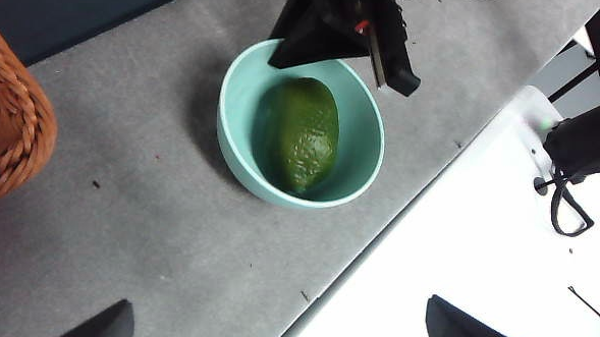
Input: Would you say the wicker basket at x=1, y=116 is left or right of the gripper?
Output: left
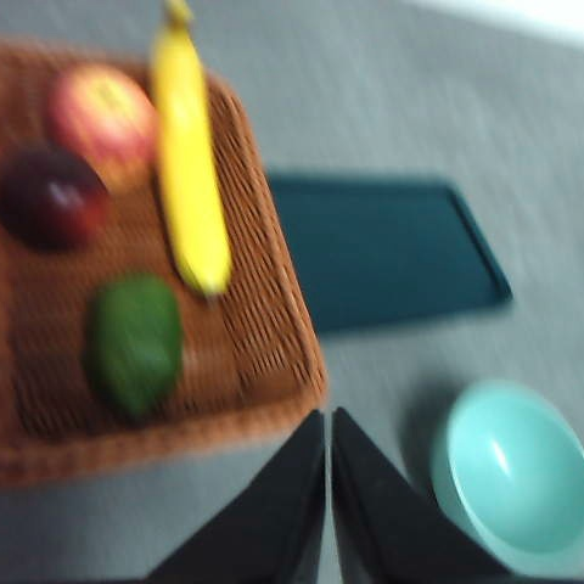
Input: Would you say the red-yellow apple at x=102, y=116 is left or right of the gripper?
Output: left
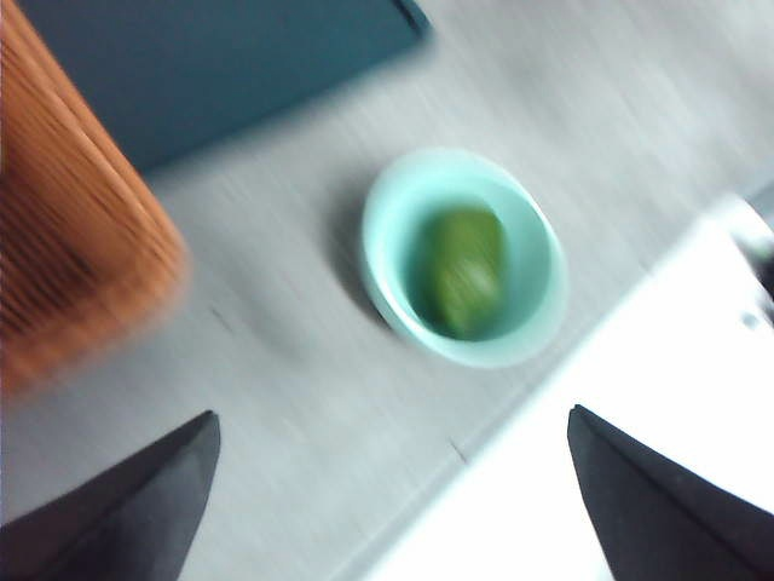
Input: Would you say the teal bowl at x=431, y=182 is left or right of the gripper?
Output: right
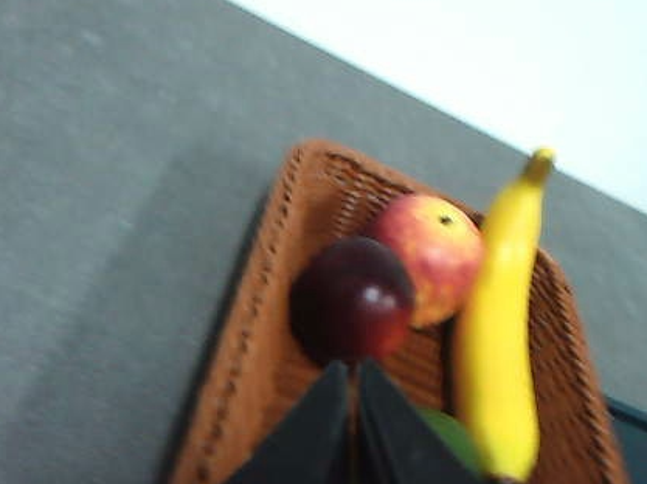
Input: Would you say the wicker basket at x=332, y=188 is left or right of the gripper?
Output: left
